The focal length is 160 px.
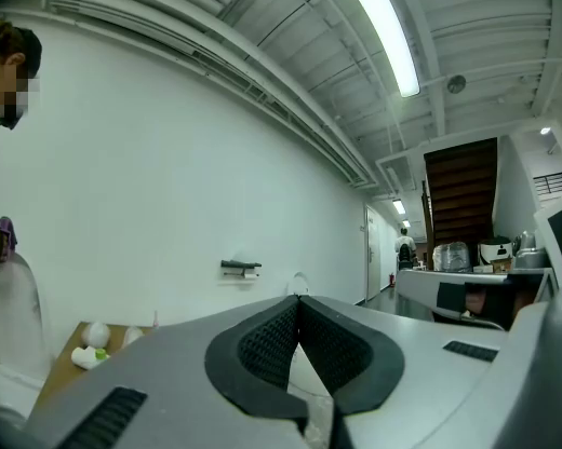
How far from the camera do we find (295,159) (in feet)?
6.280

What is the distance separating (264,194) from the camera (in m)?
1.537

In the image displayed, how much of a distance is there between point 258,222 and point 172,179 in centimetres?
77.2

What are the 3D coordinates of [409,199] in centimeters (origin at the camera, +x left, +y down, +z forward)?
(-328.9, -64.0, 345.2)

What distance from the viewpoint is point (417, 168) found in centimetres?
222.3

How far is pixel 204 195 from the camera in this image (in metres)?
1.165

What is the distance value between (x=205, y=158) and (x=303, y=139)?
142.4cm

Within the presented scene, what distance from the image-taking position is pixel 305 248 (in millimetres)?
1850

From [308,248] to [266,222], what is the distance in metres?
0.662

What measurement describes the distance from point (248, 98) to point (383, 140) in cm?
211.0

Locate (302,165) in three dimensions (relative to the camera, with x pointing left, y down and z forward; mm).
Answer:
(-262, -754, 1992)

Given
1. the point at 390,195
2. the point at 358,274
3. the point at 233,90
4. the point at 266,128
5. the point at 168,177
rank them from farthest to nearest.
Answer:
1. the point at 390,195
2. the point at 358,274
3. the point at 266,128
4. the point at 233,90
5. the point at 168,177

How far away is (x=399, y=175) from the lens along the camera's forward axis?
286.7cm

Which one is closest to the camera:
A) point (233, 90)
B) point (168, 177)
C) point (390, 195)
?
point (168, 177)

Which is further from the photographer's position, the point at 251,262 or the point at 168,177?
the point at 251,262

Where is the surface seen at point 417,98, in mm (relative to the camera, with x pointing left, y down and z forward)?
(-1638, -1547, 1270)

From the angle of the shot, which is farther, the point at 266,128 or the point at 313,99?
the point at 266,128

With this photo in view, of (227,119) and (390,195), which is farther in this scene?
(390,195)

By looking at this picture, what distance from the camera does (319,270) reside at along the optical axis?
1986 millimetres

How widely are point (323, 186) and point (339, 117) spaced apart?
3.223 feet

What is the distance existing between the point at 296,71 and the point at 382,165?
1.932 meters

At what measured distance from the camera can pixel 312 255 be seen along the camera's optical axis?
192.9cm

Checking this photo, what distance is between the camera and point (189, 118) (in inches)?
42.99
